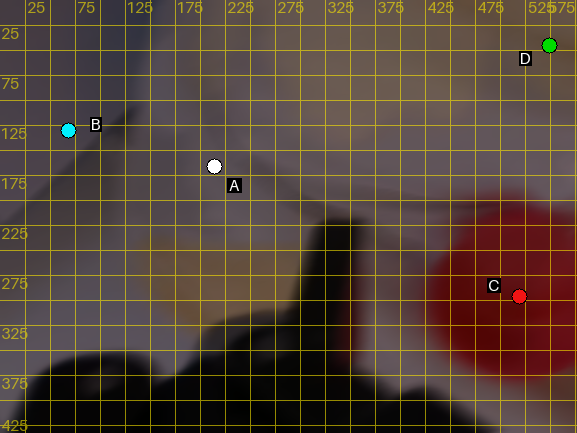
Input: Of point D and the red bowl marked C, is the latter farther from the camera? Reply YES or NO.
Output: YES
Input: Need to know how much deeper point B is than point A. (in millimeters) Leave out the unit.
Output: 558
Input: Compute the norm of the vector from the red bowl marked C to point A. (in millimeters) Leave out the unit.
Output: 229
